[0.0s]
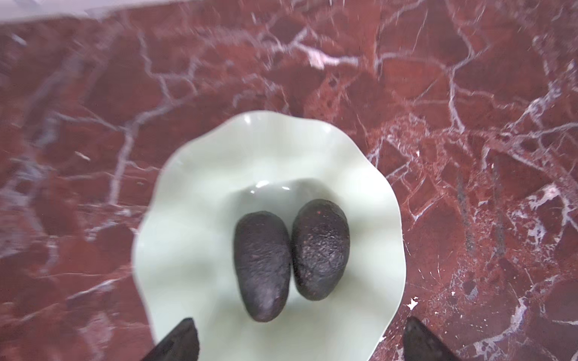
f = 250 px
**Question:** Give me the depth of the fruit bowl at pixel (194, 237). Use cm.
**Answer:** 24.2 centimeters.

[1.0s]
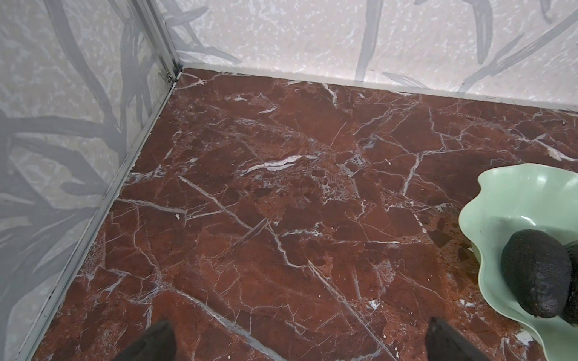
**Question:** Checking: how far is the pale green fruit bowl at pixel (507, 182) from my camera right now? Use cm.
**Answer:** 31.7 centimeters.

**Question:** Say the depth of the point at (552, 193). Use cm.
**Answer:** 31.4 centimeters.

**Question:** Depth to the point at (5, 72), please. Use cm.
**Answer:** 29.6 centimeters.

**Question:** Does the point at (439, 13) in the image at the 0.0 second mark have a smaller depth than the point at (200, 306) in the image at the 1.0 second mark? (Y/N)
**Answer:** N.

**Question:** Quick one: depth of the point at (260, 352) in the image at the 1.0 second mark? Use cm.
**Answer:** 27.9 centimeters.

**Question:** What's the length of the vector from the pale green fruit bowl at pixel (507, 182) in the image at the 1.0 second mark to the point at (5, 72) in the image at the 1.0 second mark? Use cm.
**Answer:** 60.6 centimeters.

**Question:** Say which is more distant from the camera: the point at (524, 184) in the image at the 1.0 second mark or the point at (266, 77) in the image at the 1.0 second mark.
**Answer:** The point at (266, 77) in the image at the 1.0 second mark.

